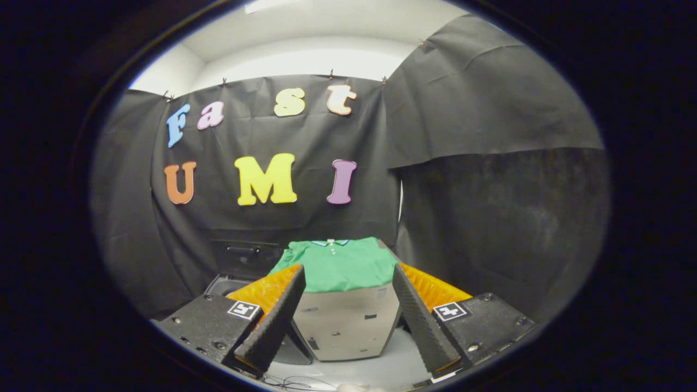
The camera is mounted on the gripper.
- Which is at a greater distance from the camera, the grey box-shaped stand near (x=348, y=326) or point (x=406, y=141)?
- Point (x=406, y=141), it's more distant.
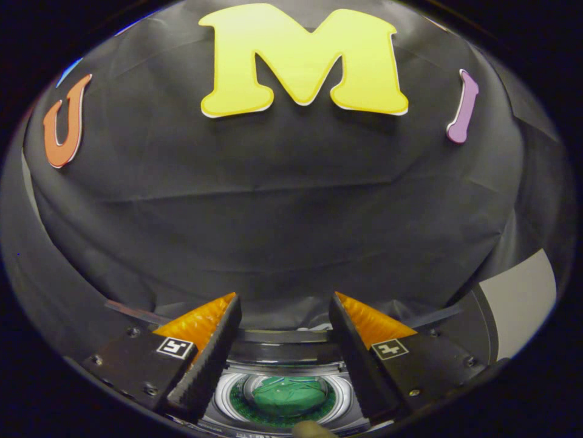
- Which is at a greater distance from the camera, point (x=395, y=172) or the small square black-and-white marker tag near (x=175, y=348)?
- Point (x=395, y=172), it's more distant.
